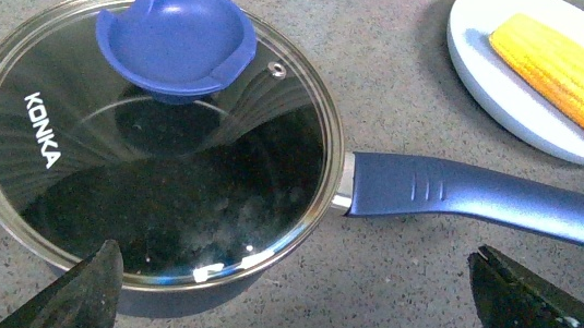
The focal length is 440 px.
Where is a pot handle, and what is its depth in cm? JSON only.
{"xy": [392, 183], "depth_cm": 22.1}
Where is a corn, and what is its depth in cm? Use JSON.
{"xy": [557, 68], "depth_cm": 37.1}
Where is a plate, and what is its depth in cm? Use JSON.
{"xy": [477, 74], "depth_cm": 39.6}
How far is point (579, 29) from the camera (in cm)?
45.1
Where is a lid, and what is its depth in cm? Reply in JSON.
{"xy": [58, 167], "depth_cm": 18.3}
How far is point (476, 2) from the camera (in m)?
0.439
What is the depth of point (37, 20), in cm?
21.2
